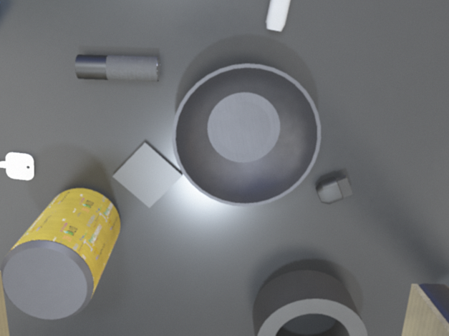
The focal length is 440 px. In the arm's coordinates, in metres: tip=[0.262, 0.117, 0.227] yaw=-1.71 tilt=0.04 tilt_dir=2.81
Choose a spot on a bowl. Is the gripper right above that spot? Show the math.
Bowl: at (246, 135)
Going straight down, the gripper lands at: (213, 90)
Gap right in the picture ≈ 0.032 m
Gap up in the picture ≈ -0.044 m
Picture right, in the arm's axes = (cos(yaw), sin(yaw)) = (cos(-1.71), sin(-1.71)) = (-0.139, -0.990)
Picture up, in the arm's axes = (-sin(yaw), cos(yaw)) = (0.990, -0.139)
Move = gap right × picture right + gap up × picture up = 0.032 × (-0.139, -0.990) + (-0.044) × (0.990, -0.139) = (-0.048, -0.026) m
Target = tip + move = (0.262, 0.117) + (-0.048, -0.026) = (0.214, 0.091) m
Length of the move = √((-0.048)² + (-0.026)²) = 0.055 m
Lined up (within 0.02 m)? 0.055 ≥ 0.02, so no
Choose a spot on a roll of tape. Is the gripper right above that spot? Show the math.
Roll of tape: at (303, 299)
Going straight down, the gripper lands at: (213, 90)
Gap right in the picture ≈ 0.091 m
Gap up in the picture ≈ -0.190 m
Picture right, in the arm's axes = (cos(yaw), sin(yaw)) = (cos(-1.71), sin(-1.71)) = (-0.139, -0.990)
Picture up, in the arm's axes = (-sin(yaw), cos(yaw)) = (0.990, -0.139)
Move = gap right × picture right + gap up × picture up = 0.091 × (-0.139, -0.990) + (-0.190) × (0.990, -0.139) = (-0.201, -0.064) m
Target = tip + move = (0.262, 0.117) + (-0.201, -0.064) = (0.061, 0.053) m
Length of the move = √((-0.201)² + (-0.064)²) = 0.211 m
Lined up (within 0.02 m)? 0.211 ≥ 0.02, so no
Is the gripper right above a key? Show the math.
Key: at (16, 165)
Going straight down, the gripper lands at: (213, 90)
Gap right in the picture ≈ -0.188 m
Gap up in the picture ≈ -0.081 m
Picture right, in the arm's axes = (cos(yaw), sin(yaw)) = (cos(-1.71), sin(-1.71)) = (-0.139, -0.990)
Picture up, in the arm's axes = (-sin(yaw), cos(yaw)) = (0.990, -0.139)
Move = gap right × picture right + gap up × picture up = -0.188 × (-0.139, -0.990) + (-0.081) × (0.990, -0.139) = (-0.054, 0.197) m
Target = tip + move = (0.262, 0.117) + (-0.054, 0.197) = (0.208, 0.314) m
Length of the move = √((-0.054)² + 0.197²) = 0.204 m
Lined up (within 0.02 m)? 0.204 ≥ 0.02, so no
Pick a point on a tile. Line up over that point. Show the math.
Tile: at (147, 174)
Going straight down, the gripper lands at: (213, 90)
Gap right in the picture ≈ -0.061 m
Gap up in the picture ≈ -0.085 m
Picture right, in the arm's axes = (cos(yaw), sin(yaw)) = (cos(-1.71), sin(-1.71)) = (-0.139, -0.990)
Picture up, in the arm's axes = (-sin(yaw), cos(yaw)) = (0.990, -0.139)
Move = gap right × picture right + gap up × picture up = -0.061 × (-0.139, -0.990) + (-0.085) × (0.990, -0.139) = (-0.076, 0.072) m
Target = tip + move = (0.262, 0.117) + (-0.076, 0.072) = (0.186, 0.189) m
Length of the move = √((-0.076)² + 0.072²) = 0.105 m
Lined up before moving (within 0.02 m)? 0.105 ≥ 0.02, so no
